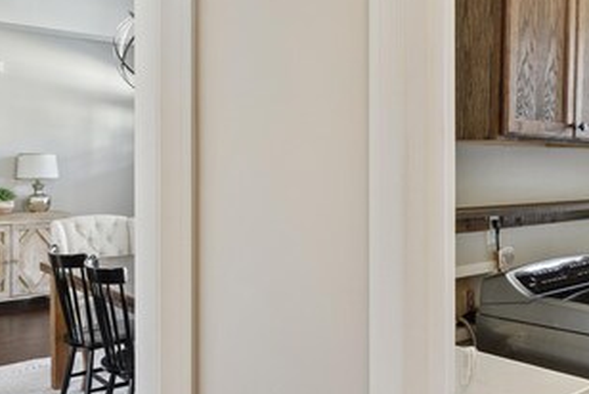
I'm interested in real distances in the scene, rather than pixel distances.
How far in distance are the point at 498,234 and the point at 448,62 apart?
1.35 m

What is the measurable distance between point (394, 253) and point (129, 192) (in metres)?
7.38

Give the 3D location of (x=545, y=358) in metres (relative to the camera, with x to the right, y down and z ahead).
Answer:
(0.71, 0.46, 1.88)

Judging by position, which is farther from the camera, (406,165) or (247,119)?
(247,119)

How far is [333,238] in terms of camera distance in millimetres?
1280

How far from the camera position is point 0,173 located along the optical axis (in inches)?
288

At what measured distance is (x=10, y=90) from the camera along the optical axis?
292 inches

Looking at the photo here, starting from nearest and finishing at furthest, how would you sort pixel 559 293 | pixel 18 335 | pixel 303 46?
pixel 303 46 < pixel 559 293 < pixel 18 335

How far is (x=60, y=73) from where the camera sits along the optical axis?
7691mm

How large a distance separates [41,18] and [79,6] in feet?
1.29

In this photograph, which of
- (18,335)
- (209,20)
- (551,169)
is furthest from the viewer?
(18,335)

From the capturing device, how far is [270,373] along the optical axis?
1.44 m

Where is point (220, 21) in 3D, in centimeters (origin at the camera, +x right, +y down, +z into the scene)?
(-15, -38, 163)

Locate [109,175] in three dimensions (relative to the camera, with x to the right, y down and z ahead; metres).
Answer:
(-1.96, -0.21, 8.05)

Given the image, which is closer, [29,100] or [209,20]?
[209,20]

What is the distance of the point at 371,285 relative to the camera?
3.84 ft

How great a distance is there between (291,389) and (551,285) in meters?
1.15

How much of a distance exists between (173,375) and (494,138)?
3.77 feet

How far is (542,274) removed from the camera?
2.18 metres

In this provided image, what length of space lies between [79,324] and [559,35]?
108 inches

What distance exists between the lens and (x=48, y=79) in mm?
7625

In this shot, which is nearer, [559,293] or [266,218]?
[266,218]

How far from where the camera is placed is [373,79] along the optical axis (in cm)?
118
